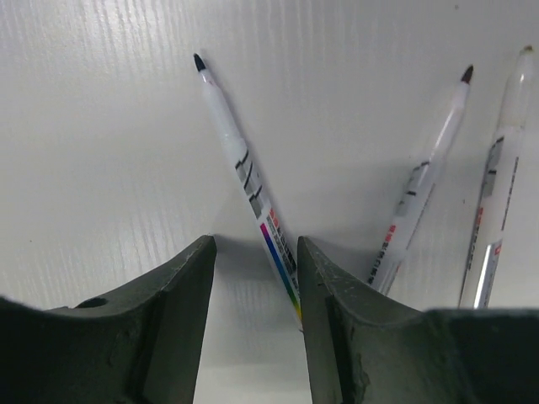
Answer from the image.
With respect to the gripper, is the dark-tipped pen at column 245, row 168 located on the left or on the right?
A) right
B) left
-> B) left
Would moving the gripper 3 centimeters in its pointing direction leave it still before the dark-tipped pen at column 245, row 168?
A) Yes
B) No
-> B) No
